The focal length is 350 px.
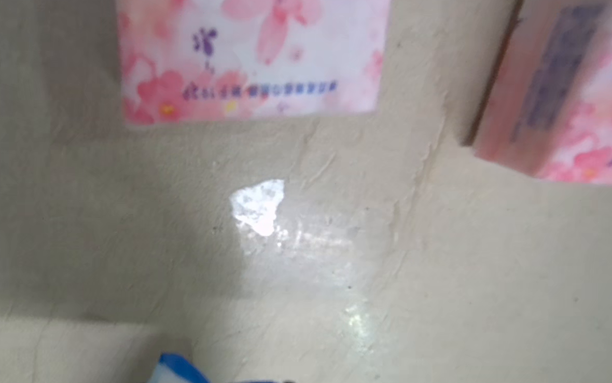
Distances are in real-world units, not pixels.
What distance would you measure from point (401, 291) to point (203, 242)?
7.5cm

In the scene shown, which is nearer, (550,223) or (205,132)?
(205,132)

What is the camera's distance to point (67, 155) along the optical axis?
77 millimetres

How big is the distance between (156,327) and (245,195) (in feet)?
0.167

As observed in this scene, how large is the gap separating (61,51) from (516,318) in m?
0.184

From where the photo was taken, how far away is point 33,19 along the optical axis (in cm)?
6.6

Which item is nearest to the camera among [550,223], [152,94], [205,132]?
[152,94]

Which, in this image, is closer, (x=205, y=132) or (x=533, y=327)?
(x=205, y=132)

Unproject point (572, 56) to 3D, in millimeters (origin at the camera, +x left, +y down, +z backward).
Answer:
(-56, -28, -96)

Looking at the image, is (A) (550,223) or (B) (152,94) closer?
(B) (152,94)

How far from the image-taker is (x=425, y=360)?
157 millimetres

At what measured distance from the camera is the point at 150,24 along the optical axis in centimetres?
5.2

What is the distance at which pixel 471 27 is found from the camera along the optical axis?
4.27 inches

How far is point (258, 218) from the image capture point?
0.344 feet

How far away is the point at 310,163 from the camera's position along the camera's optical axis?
0.344 feet

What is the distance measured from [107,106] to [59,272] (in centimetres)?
4.8

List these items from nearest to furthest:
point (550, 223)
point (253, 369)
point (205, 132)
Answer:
1. point (205, 132)
2. point (253, 369)
3. point (550, 223)

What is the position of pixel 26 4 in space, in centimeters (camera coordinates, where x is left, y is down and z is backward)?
(6.0, -3.9, -6.4)

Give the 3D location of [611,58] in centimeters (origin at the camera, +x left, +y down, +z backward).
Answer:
(-6.1, -2.5, -9.2)

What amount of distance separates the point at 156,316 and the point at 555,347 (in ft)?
0.567

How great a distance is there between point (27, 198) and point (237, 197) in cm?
5.7

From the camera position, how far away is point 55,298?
0.088 meters

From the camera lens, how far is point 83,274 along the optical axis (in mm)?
89
